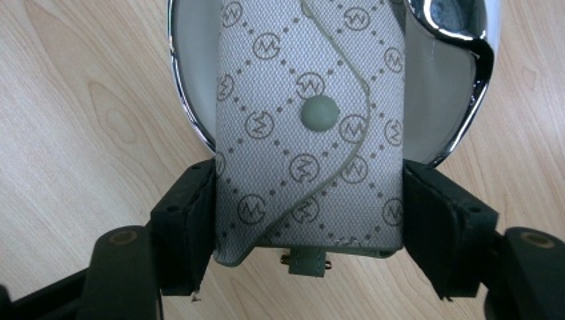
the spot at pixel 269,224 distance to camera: 86mm
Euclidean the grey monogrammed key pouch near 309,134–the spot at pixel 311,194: 18mm
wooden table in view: yes
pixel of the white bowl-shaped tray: 428,100
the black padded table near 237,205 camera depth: not in this picture
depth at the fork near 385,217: not in this picture
